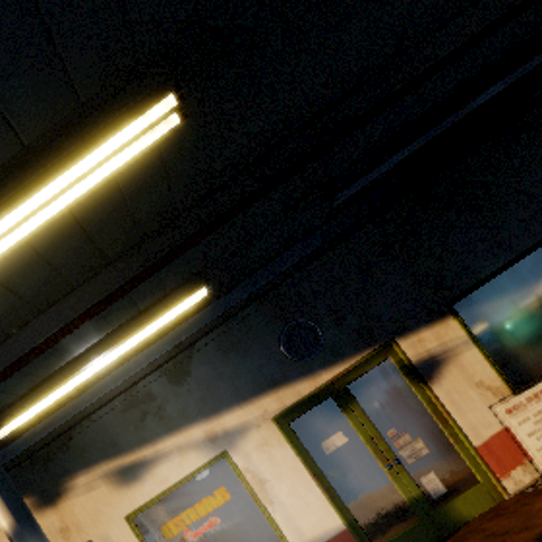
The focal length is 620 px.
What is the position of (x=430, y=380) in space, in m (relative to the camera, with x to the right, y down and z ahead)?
(2.05, 1.51, 8.76)

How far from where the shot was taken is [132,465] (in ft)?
26.8

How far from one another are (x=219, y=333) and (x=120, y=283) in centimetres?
397

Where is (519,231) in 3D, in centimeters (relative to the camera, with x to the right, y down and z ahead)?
(313, -39, 934)

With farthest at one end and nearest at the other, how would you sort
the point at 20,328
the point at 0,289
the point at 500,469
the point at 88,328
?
the point at 500,469 → the point at 88,328 → the point at 20,328 → the point at 0,289

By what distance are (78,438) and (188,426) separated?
5.23 ft

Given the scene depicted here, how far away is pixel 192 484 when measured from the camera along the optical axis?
27.0 feet

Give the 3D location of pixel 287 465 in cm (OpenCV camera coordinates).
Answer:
(23, 264, 833)

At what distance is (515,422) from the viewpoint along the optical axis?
27.4ft

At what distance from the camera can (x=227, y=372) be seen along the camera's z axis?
28.2 ft

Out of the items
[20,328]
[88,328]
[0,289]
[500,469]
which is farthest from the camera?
[500,469]

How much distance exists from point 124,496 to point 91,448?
0.84 m

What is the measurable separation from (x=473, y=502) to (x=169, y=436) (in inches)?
161

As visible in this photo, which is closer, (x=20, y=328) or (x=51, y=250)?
(x=51, y=250)

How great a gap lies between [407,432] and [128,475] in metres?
3.83

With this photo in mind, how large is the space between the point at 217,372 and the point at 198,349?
0.42 metres

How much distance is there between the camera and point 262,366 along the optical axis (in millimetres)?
8660

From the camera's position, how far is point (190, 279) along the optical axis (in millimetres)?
6824

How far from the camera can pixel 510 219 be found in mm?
9385

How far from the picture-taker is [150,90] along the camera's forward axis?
10.3ft

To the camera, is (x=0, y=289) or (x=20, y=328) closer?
(x=0, y=289)

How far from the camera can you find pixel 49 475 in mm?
8051
